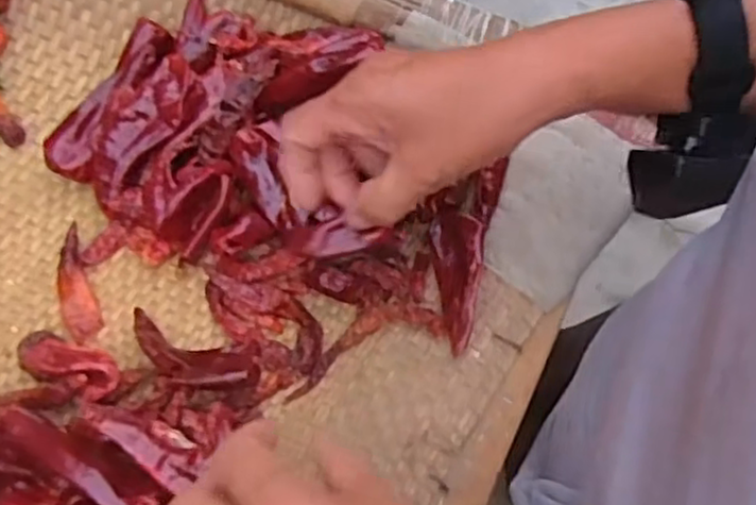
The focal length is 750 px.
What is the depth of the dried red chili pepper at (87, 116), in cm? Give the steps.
Opposite edges: (153, 21), (56, 173)
Actual size ≈ 11.6 cm
Size in the image = sqrt((153 - 56)^2 + (173 - 21)^2) = 180 px
Depth = focal length * actual size / size in the image = 750 * 11.6 / 180 = 48.3 cm
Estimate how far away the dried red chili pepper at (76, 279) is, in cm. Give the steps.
Opposite edges: (67, 230), (95, 335)
Actual size ≈ 6.6 cm
Size in the image = sqrt((95 - 67)^2 + (335 - 230)^2) = 109 px
Depth = focal length * actual size / size in the image = 750 * 6.6 / 109 = 45.4 cm
